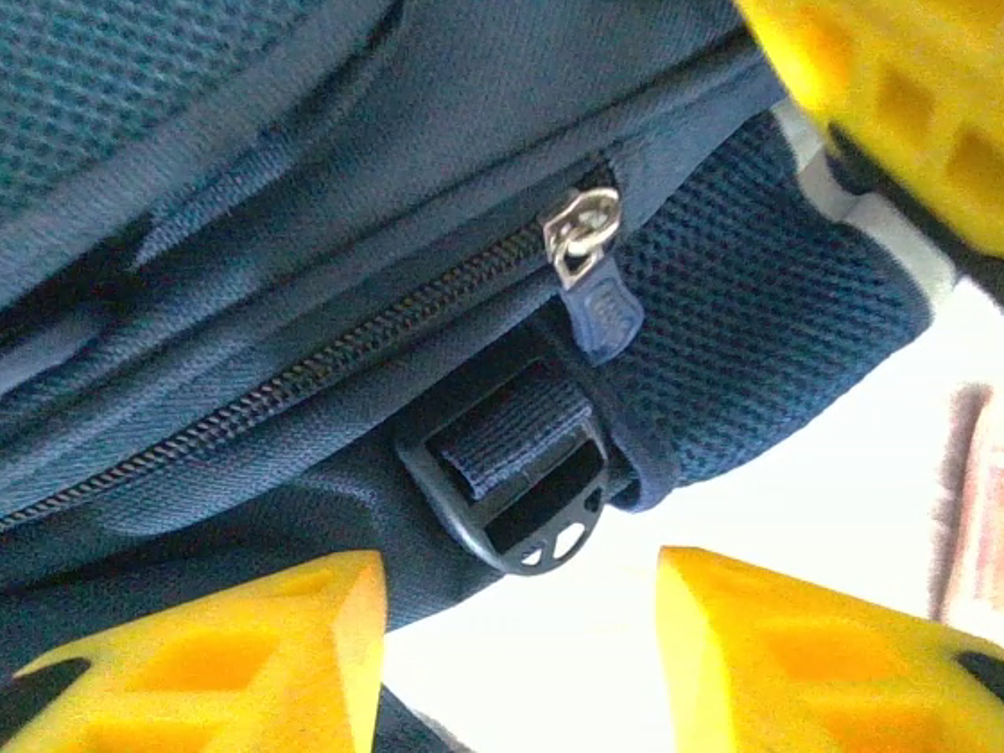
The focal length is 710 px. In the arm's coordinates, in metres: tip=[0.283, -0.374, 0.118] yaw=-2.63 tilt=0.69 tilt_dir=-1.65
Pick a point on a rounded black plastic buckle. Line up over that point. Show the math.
Rounded black plastic buckle: pixel (526, 493)
Spot straight below the gripper: (434, 541)
Gap right in the image ≈ 0.012 m
Gap up in the image ≈ 0.009 m
Image right, in the arm's axes = (cos(yaw), sin(yaw)) = (cos(-2.63), sin(-2.63)) = (-0.872, -0.490)
Image up, in the arm's axes = (-sin(yaw), cos(yaw)) = (0.490, -0.872)
Move = gap right · image right + gap up · image up = 0.012 · (-0.872, -0.490) + 0.009 · (0.490, -0.872) = (-0.006, -0.014) m
Target = tip + move = (0.283, -0.374) + (-0.006, -0.014) = (0.277, -0.388) m
Length of the move = √((-0.006)² + (-0.014)²) = 0.015 m
Lined up already (within 0.02 m)? 0.015 < 0.02, so yes
